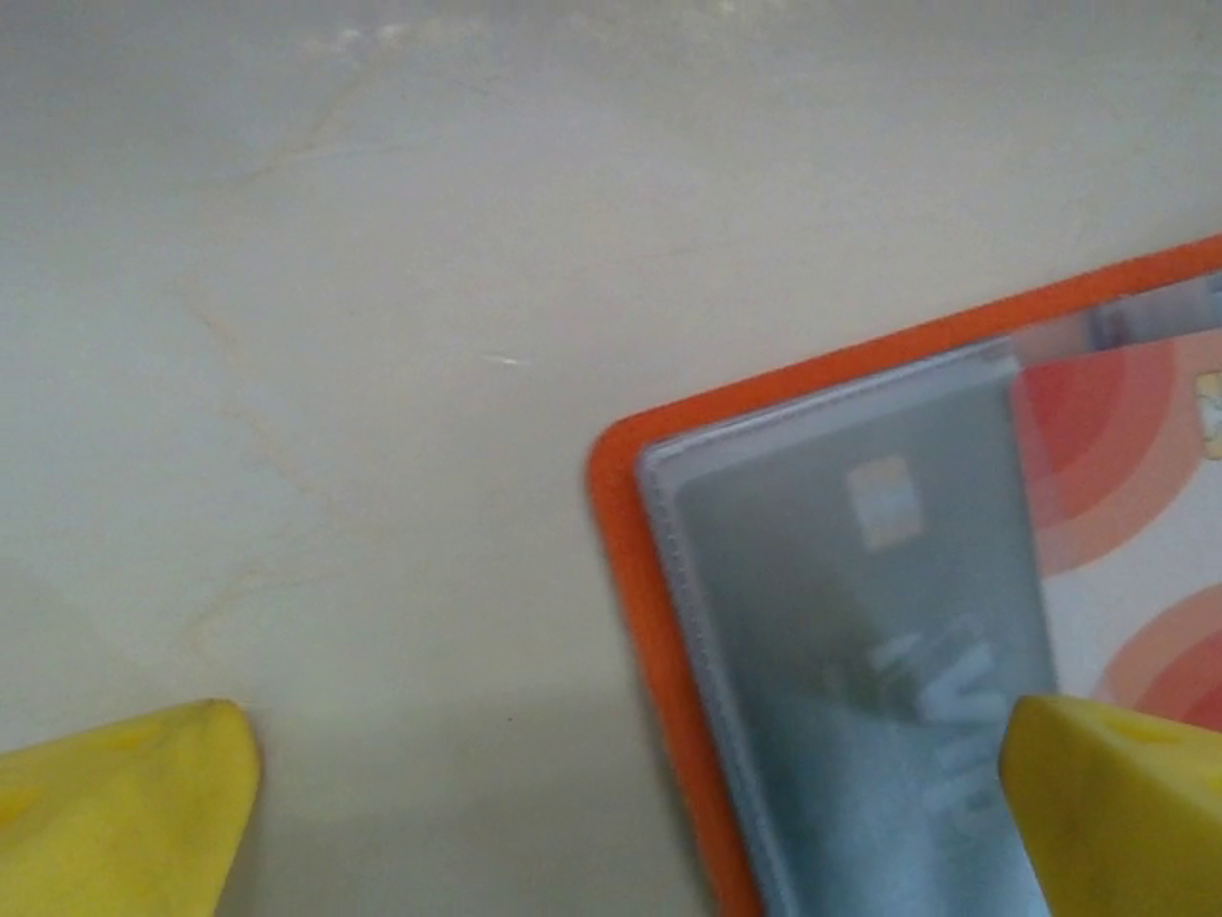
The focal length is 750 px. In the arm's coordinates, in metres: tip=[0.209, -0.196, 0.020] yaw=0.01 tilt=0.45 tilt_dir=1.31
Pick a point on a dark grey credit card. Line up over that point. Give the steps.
Dark grey credit card: at (860, 650)
Spot straight below the gripper: (618, 719)
Gap right in the picture: about 0.032 m
Gap up in the picture: about 0.009 m
Picture right, in the arm's axes = (cos(yaw), sin(yaw)) = (cos(0.01), sin(0.01)) = (1.000, 0.010)
Picture up, in the arm's axes = (-sin(yaw), cos(yaw)) = (-0.010, 1.000)
Move = gap right * picture right + gap up * picture up = 0.032 * (1.000, 0.010) + 0.009 * (-0.010, 1.000) = (0.032, 0.009) m
Goal = tip + move = (0.209, -0.196) + (0.032, 0.009) = (0.241, -0.187) m
Distance to move = sqrt(0.032^2 + 0.009^2) = 0.033 m
Lined up before moving (within 0.02 m)? 0.033 >= 0.02, so no
